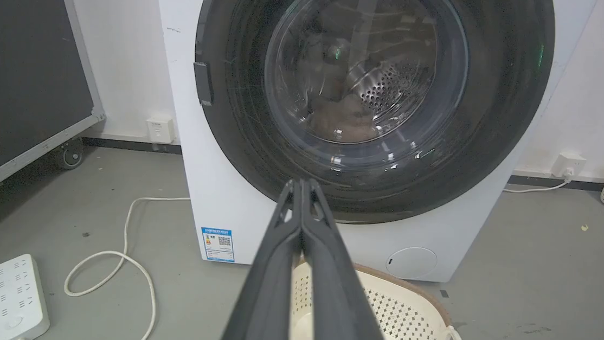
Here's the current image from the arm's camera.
A straight line from the surface at (x=69, y=132) to the surface at (x=558, y=113) would be 1.799m long.
A straight line from the perforated steel drum at (x=387, y=87) to the surface at (x=575, y=131) would be 1.059m long.
A straight line from the surface at (x=95, y=137) to the surface at (x=426, y=124) would be 1.319m long.
